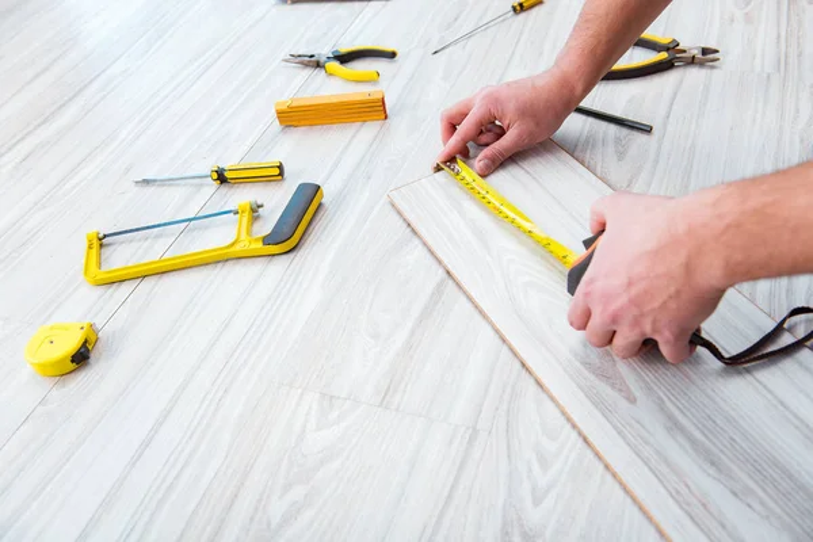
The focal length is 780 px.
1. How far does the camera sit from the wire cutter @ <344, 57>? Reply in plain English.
About 113.7 centimeters from the camera.
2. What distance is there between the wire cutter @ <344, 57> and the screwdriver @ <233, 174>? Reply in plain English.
I'd say 28.6 centimeters.
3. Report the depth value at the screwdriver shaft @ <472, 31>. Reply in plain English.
Roughly 117.5 centimeters from the viewpoint.
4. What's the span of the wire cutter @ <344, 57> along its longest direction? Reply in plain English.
around 16.3 centimeters
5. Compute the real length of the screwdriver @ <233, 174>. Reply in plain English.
Approximately 18.4 centimeters.
